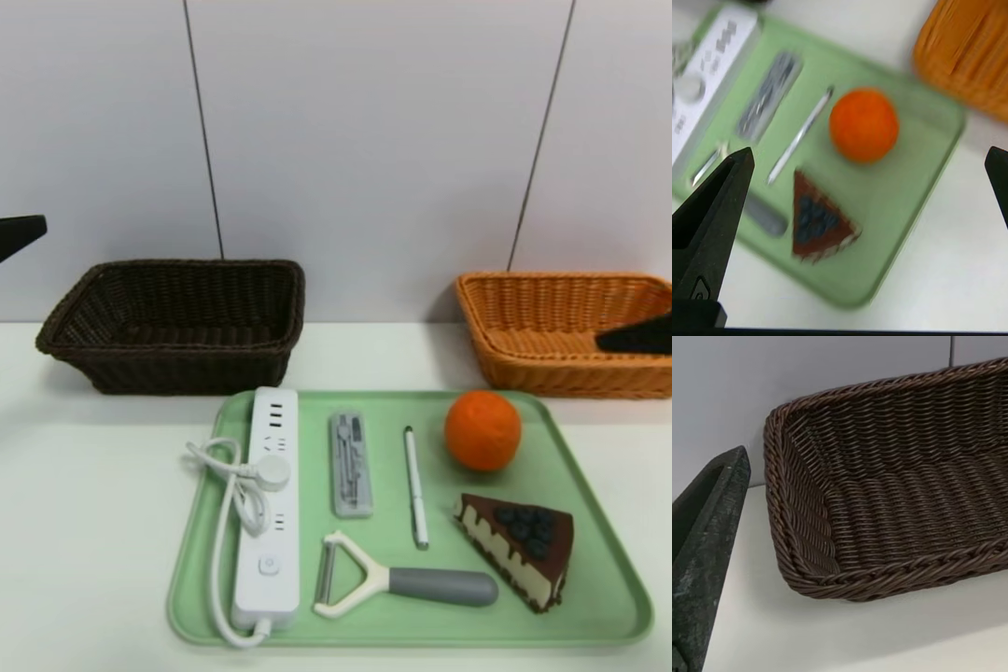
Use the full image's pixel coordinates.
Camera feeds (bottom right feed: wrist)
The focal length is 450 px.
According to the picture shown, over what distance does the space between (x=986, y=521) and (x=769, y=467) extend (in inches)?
8.12

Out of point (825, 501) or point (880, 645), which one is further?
point (825, 501)

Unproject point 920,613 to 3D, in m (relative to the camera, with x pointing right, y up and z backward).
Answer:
(0.069, -0.093, -0.386)

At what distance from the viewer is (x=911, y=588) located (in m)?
0.391

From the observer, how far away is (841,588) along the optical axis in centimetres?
30.2

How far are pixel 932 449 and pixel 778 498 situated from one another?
187 millimetres

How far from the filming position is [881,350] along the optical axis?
0.389m

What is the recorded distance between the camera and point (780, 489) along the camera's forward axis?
1.177 ft

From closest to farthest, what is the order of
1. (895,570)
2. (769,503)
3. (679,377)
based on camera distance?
(895,570) → (769,503) → (679,377)

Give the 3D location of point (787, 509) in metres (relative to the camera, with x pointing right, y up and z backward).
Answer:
(-0.039, -0.004, -0.347)

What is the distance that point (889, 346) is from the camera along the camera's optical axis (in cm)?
38.7

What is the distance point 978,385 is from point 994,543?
182 millimetres

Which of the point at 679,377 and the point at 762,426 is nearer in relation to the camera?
the point at 679,377

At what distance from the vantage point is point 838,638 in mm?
386

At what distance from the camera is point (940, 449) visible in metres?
0.462

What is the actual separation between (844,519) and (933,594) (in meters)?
0.112

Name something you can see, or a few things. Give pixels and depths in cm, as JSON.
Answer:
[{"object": "dark basket", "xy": [937, 482], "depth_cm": 45.7}]

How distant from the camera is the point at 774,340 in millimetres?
368
